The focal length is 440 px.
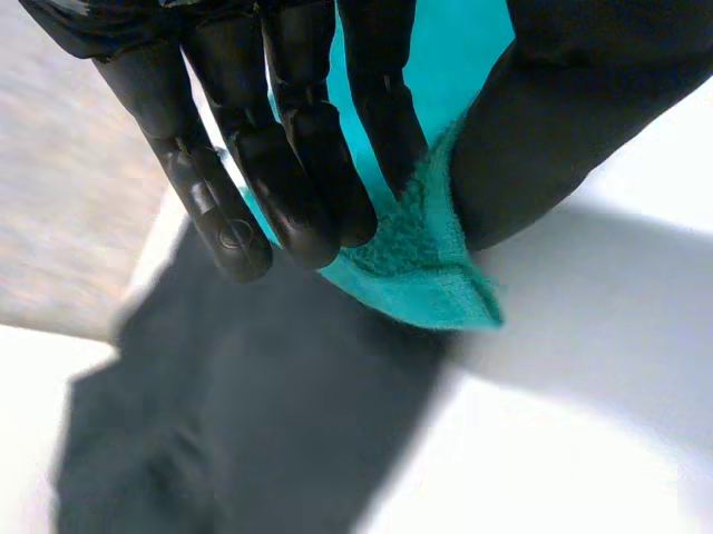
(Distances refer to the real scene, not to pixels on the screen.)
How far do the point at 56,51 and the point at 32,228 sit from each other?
238 millimetres

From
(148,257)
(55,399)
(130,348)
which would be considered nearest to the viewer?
(130,348)

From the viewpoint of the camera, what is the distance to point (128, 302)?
699 mm

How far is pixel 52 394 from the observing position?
1.900 ft

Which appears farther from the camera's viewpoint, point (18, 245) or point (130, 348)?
point (18, 245)

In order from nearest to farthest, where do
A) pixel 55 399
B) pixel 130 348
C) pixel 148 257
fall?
pixel 130 348 < pixel 55 399 < pixel 148 257

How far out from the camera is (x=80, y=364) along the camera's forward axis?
0.628 metres

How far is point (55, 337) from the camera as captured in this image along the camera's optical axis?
64.0 cm

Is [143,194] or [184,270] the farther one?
[143,194]

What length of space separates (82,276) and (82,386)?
0.316 metres

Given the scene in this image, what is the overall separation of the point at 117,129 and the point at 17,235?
0.200 meters

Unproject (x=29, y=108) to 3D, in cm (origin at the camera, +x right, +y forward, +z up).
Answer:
(-42.7, 56.5, 21.2)

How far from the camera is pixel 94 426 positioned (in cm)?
36.2

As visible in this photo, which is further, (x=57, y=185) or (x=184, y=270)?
(x=57, y=185)

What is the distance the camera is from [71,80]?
0.579 meters

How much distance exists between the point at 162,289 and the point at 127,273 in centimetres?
32.8

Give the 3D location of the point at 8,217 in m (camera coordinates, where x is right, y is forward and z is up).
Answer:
(-0.473, 0.587, 0.072)

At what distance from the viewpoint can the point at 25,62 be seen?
54.9 centimetres

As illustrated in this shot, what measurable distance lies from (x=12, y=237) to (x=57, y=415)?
0.823 feet

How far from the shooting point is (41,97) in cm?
56.8

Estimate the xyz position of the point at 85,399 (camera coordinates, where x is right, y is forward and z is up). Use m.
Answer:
(-0.244, 0.388, -0.116)

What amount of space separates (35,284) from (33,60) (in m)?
0.302

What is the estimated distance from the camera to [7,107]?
1.814 ft
